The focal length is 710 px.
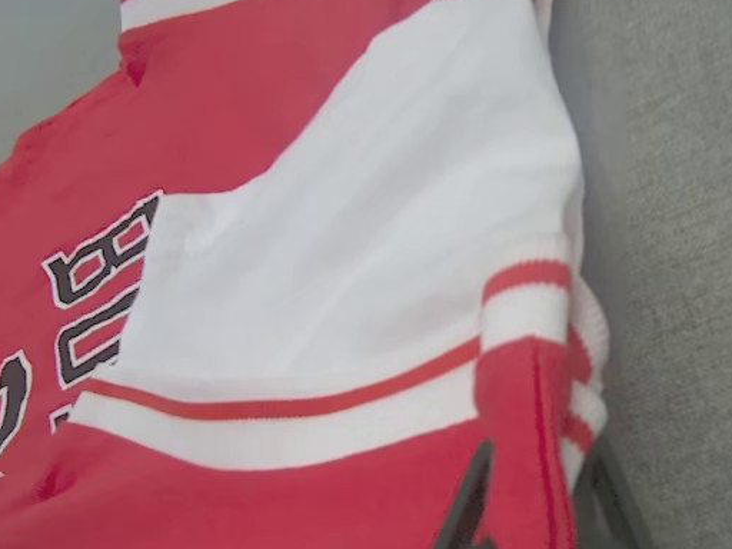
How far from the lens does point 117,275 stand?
0.22 metres

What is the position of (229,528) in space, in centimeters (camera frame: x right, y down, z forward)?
(-2.7, 5.1, 14.6)

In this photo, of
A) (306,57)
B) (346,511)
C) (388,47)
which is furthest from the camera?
(306,57)

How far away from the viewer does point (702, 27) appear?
0.13 m

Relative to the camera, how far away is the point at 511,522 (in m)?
0.08

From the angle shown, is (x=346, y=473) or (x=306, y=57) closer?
(x=346, y=473)

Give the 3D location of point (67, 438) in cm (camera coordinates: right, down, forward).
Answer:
(-7.3, 4.2, 19.4)

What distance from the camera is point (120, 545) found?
166 mm

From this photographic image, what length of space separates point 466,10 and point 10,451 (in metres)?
0.18

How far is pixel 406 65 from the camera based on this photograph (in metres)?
0.15

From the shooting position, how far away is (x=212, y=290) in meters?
0.18

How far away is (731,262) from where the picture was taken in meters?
0.11

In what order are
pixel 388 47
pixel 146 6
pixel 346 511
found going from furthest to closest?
pixel 146 6 > pixel 388 47 > pixel 346 511

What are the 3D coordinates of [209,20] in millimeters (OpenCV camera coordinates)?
(-46, -77, 239)

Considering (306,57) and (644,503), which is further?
(306,57)

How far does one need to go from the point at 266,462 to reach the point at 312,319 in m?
0.03

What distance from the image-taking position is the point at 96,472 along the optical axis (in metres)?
0.18

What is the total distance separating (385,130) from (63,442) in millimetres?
116

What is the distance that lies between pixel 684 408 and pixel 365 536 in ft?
0.19

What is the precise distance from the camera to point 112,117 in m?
0.28

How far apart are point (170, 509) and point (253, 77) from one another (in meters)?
0.12

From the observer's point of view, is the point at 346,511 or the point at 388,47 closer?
the point at 346,511

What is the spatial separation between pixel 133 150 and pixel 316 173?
11.2 centimetres
